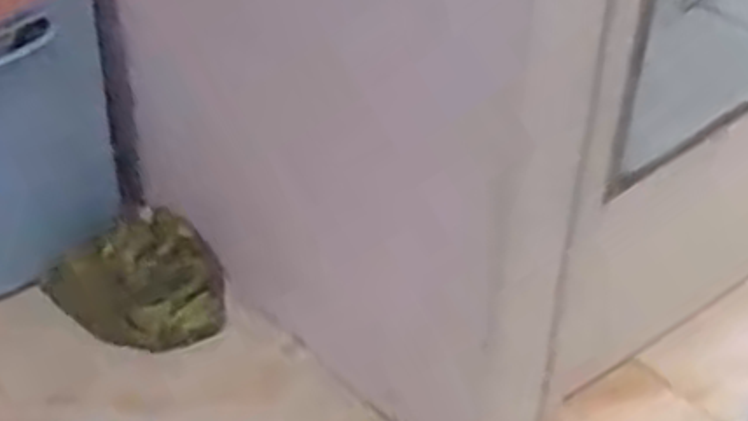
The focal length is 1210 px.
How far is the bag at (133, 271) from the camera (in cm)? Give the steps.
Endpoints: (80, 326), (205, 240)
Physical size ≈ 15.3 cm
Size in pixels = √((205 - 80)² + (326 - 240)²) = 152 px
Depth = focal length · physical size / size in pixels = 1210 · 15.3 / 152 = 121.8 cm
